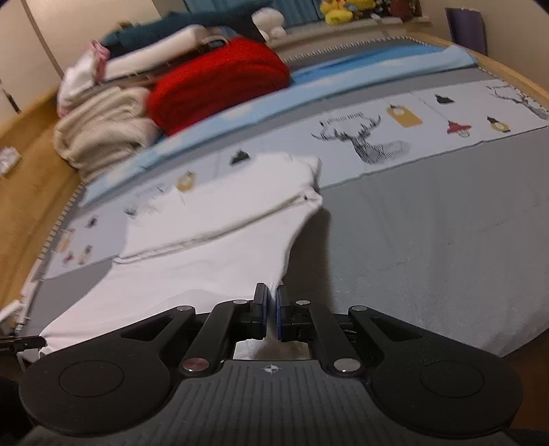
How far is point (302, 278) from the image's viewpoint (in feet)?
1.190

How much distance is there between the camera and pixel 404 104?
573mm

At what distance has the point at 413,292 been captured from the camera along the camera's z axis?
11.27 inches

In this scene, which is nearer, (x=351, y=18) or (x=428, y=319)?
(x=428, y=319)

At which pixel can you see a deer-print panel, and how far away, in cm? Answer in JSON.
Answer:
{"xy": [426, 137], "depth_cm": 46.2}

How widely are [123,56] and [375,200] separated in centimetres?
122.0

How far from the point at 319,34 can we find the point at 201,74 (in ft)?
2.551

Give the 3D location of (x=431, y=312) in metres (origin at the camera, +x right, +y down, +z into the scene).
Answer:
(0.195, 0.100, 0.260)

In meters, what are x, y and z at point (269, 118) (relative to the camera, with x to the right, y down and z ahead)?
(-0.009, -0.357, 0.765)

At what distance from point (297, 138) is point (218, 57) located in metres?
0.521

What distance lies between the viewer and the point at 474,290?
24.9 centimetres

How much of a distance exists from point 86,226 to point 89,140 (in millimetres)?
442

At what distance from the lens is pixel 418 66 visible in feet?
2.168

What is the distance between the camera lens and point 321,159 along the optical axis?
533 millimetres

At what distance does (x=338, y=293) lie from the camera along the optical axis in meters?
0.328

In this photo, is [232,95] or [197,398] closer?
[197,398]

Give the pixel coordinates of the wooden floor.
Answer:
(30,178)

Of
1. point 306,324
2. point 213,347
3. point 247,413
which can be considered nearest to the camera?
point 247,413

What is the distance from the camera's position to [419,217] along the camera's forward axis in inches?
13.84
